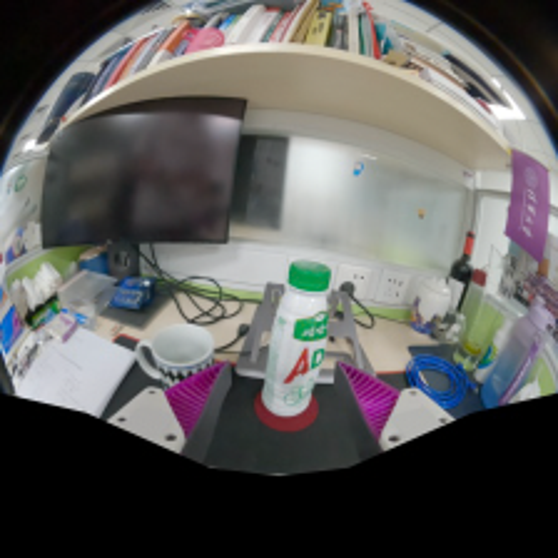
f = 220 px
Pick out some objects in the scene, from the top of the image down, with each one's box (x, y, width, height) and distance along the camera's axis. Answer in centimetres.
1. dark wine bottle: [448, 232, 28, 77], 42.3 cm
2. white bottle: [262, 262, 69, 154], 17.8 cm
3. white mug: [135, 324, 79, 65], 26.1 cm
4. red round coaster: [254, 391, 65, 40], 23.9 cm

